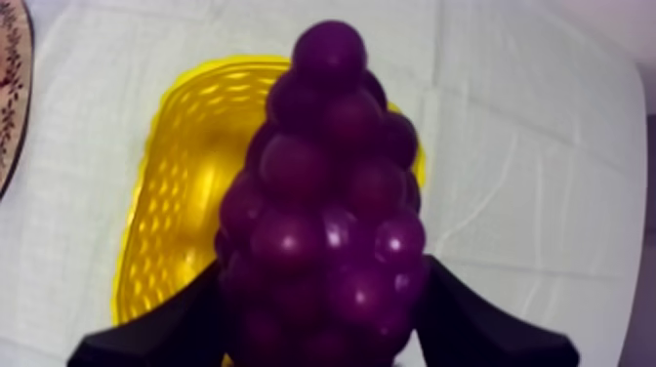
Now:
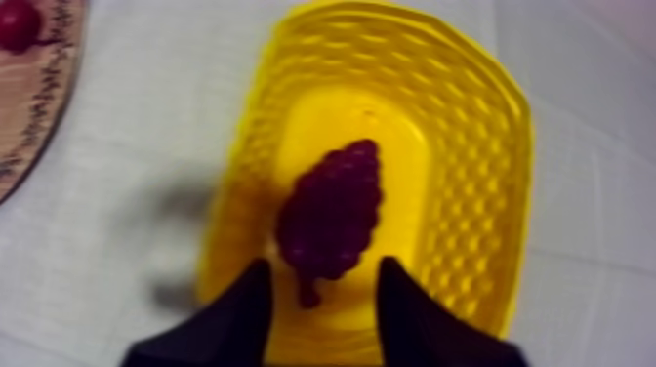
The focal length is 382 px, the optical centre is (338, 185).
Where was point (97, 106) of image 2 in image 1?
[48, 141]
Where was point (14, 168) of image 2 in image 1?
out of view
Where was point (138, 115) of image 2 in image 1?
[81, 149]
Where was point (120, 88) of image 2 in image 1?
[66, 124]
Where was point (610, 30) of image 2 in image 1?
[575, 26]
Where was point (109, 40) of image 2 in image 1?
[54, 77]
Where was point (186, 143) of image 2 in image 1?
[122, 173]
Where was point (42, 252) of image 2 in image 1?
[16, 266]
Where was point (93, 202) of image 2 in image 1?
[51, 225]
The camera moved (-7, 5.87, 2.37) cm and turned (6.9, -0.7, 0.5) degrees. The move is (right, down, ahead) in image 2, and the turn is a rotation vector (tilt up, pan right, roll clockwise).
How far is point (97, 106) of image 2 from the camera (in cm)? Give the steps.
In image 1: (48, 141)
Lens distortion: too large to triangulate
Depth ≈ 25.5 cm
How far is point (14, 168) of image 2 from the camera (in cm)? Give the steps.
In image 1: out of view, so can't triangulate
Depth ≈ 21.7 cm
